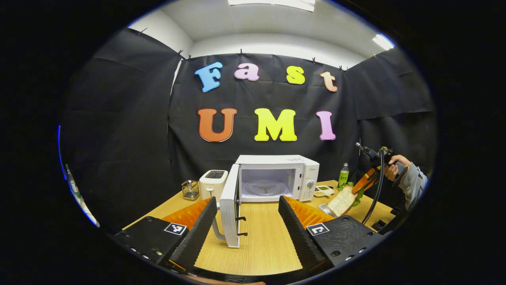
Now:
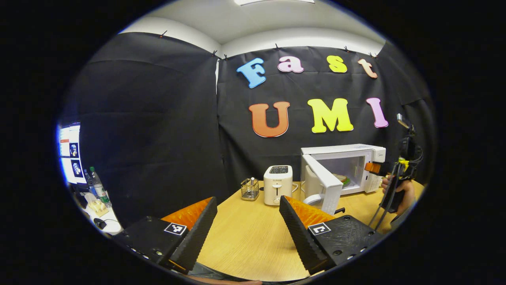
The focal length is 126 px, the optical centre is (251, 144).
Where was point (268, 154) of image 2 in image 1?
[211, 158]
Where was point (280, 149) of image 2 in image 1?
[223, 154]
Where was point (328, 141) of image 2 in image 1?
[269, 150]
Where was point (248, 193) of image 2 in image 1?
[189, 193]
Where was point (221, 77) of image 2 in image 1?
[179, 78]
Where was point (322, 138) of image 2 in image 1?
[264, 146]
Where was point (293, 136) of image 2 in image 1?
[236, 142]
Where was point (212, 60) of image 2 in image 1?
[176, 60]
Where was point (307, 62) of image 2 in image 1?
[265, 71]
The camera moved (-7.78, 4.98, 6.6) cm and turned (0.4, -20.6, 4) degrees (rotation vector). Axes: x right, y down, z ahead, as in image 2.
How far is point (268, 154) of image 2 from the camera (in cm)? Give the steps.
In image 1: (211, 158)
Lens distortion: small
Corrected for the turn = (211, 158) rotated by (-0.4, 20.6, -4) degrees = (259, 159)
Parallax in x = 259 - 268 = -9 px, too small to triangulate
Depth ~ 88.9 cm
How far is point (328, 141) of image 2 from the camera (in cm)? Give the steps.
In image 1: (269, 150)
Lens distortion: too large to triangulate
Depth ~ 77.2 cm
